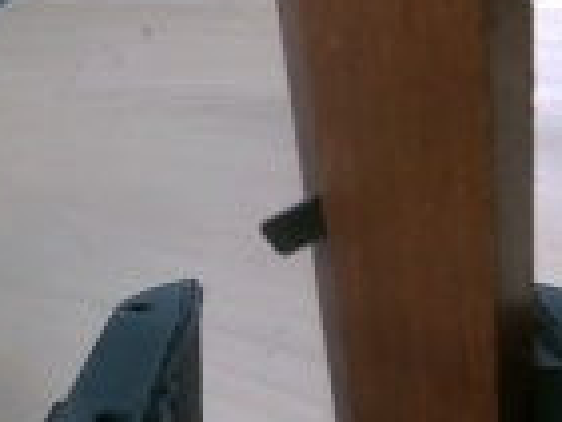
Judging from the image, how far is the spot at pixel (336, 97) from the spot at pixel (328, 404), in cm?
3.2 centimeters

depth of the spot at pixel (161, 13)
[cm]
8.5 centimeters

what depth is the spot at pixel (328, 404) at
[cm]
8.7 centimeters

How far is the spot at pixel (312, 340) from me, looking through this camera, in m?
0.085 meters

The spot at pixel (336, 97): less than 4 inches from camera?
yes

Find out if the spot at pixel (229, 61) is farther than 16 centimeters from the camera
no

